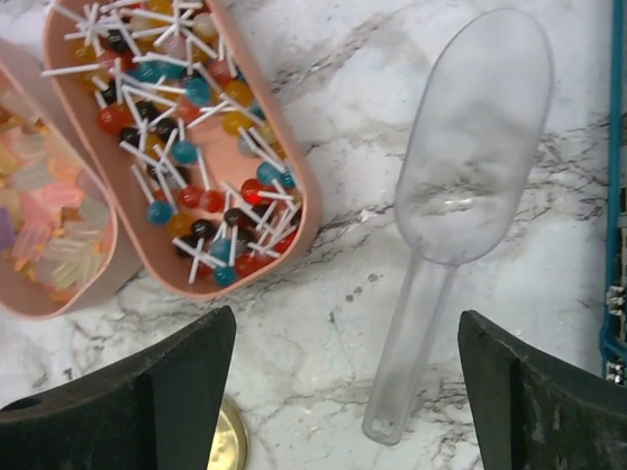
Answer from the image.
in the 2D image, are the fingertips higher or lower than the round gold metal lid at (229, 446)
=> Higher
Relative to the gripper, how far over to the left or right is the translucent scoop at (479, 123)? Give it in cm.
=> Right by 7.3 centimeters
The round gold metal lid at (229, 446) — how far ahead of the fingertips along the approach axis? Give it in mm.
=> 9 millimeters
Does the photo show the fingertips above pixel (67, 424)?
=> Yes
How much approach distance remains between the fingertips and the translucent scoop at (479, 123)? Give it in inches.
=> 5.6 inches
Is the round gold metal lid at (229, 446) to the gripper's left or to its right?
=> Left
